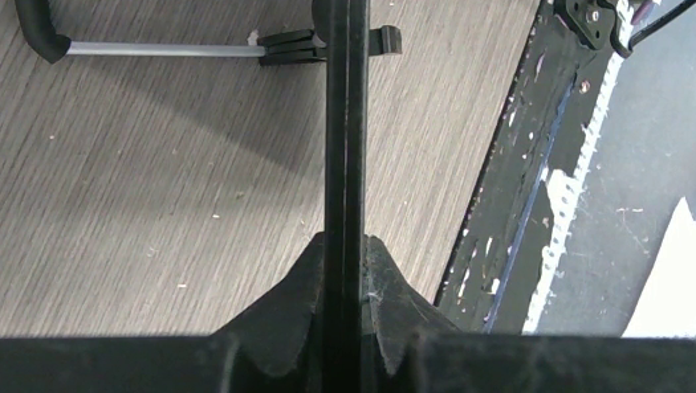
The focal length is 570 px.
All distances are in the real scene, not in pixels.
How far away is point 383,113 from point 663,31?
1.238 feet

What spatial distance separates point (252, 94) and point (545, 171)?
263 mm

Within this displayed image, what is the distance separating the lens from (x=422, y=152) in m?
0.35

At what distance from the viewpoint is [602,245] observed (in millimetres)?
522

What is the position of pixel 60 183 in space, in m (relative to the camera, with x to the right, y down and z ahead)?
(-0.111, -0.005, 0.220)

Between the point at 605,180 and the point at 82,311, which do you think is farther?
the point at 605,180

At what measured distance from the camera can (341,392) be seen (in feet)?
0.30

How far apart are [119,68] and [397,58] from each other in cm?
15.7

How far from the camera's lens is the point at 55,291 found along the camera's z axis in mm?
225

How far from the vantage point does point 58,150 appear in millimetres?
218

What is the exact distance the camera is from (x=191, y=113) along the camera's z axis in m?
0.25

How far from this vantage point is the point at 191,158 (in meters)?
0.25

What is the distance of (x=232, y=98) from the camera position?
0.860ft

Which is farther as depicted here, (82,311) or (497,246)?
(497,246)

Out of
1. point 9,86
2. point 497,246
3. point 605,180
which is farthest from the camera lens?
point 605,180

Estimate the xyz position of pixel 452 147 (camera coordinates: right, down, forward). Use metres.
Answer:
(0.067, -0.032, 0.367)

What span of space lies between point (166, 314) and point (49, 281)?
0.172ft

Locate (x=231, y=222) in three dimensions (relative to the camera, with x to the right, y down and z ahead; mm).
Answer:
(-55, 12, 271)

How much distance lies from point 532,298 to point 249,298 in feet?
0.85

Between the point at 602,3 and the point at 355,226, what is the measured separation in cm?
44.4

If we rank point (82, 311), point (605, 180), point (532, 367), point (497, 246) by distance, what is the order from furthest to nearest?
point (605, 180) > point (497, 246) > point (82, 311) > point (532, 367)

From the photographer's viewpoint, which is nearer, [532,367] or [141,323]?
[532,367]

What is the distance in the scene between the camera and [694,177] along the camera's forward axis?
652mm
